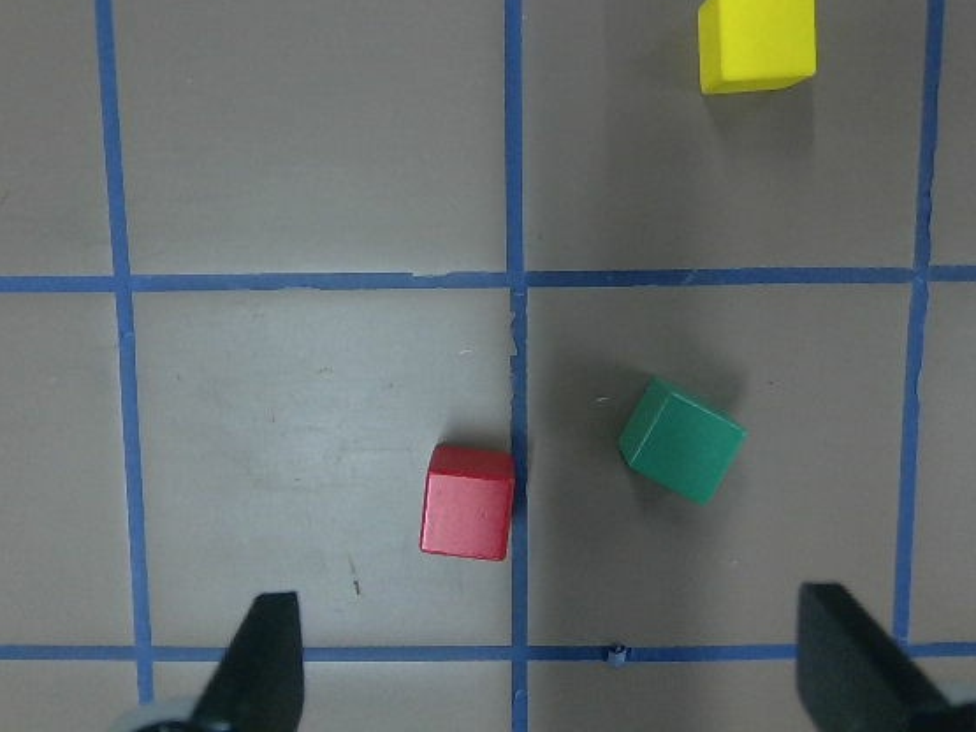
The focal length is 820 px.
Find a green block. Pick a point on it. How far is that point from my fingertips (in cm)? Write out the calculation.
Where the fingertips would meet: at (542, 605), depth ≈ 16.0 cm
Green block: at (679, 442), depth ≈ 44.8 cm
Forward = object depth - fingertip depth = 44.8 - 16.0 = 28.8 cm
Right of the fingertips ≈ 9.8 cm
Down from the fingertips ≈ 1.4 cm
Straight-line distance = sqrt(forward^2 + right^2 + down^2) = sqrt(28.8^2 + 9.8^2 + 1.4^2) = 30.5 cm
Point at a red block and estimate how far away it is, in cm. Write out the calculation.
Pixel: (468, 490)
Edge pixels: (462, 555), (474, 450)
Size in pixels = sqrt((474 - 462)^2 + (555 - 450)^2) = 106 px
True size ≈ 6.1 cm
Depth = focal length * true size / size in pixels = 820 * 6.1 / 106 = 47.2 cm
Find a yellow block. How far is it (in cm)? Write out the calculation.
Pixel: (758, 23)
Edge pixels: (699, 40), (815, 32)
Size in pixels = sqrt((815 - 699)^2 + (40 - 32)^2) = 116 px
True size ≈ 6.0 cm
Depth = focal length * true size / size in pixels = 820 * 6.0 / 116 = 42.4 cm
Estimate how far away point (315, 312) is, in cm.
49.4
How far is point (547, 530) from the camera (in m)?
0.509
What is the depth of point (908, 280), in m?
0.487
